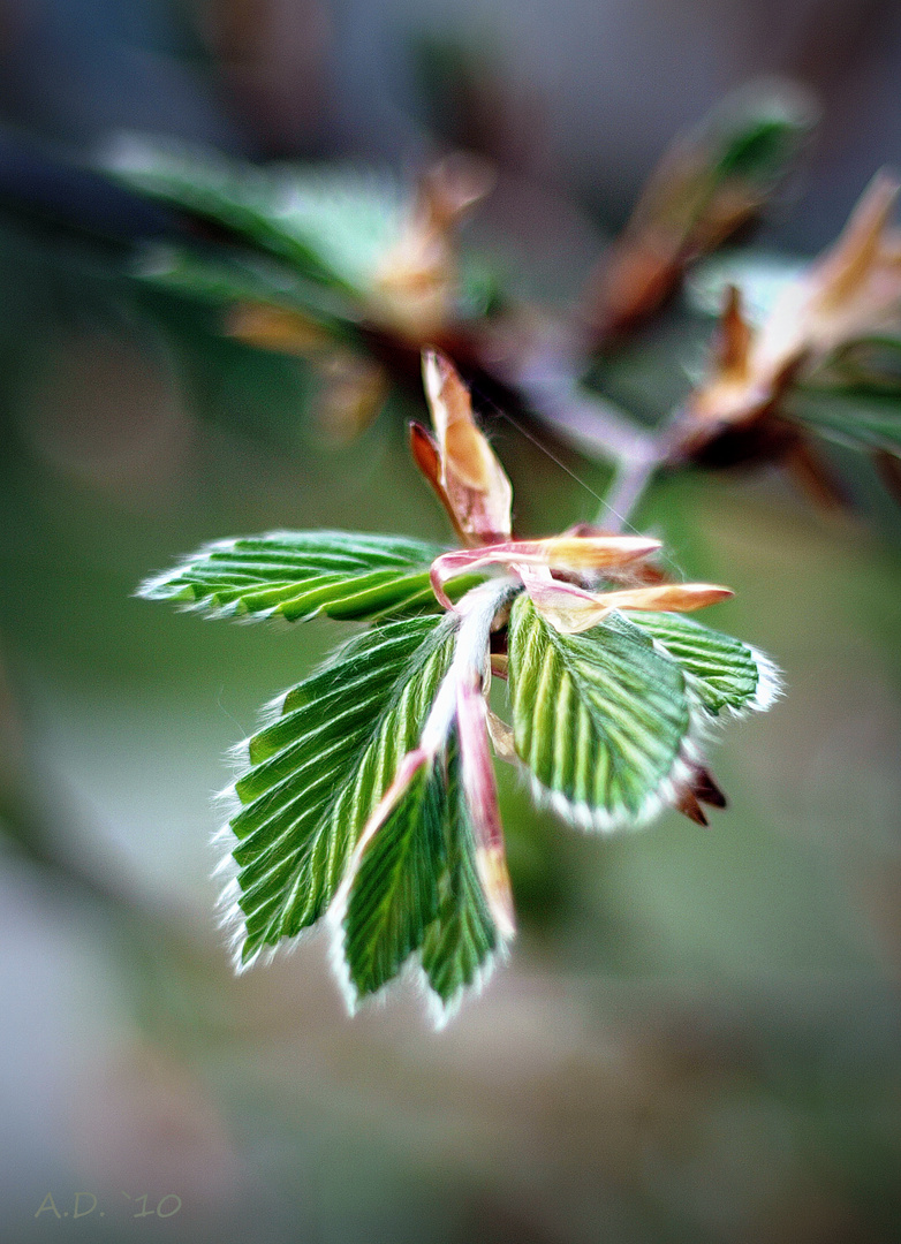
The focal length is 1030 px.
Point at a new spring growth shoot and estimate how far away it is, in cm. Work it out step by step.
Location: (430, 725)
Opposite edges: (235, 938), (653, 540)
Apparent size = sqrt((653 - 235)**2 + (938 - 540)**2) = 577 px
Real size ~ 3.5 cm
Depth = focal length * real size / apparent size = 1030 * 3.5 / 577 = 6.2 cm
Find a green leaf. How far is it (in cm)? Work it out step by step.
Location: (327, 773)
Opposite edges: (241, 952), (413, 619)
Apparent size = sqrt((413 - 241)**2 + (952 - 619)**2) = 375 px
Real size ~ 2.3 cm
Depth = focal length * real size / apparent size = 1030 * 2.3 / 375 = 6.3 cm
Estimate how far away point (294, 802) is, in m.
0.063
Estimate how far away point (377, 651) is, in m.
0.064
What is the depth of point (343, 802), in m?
0.064
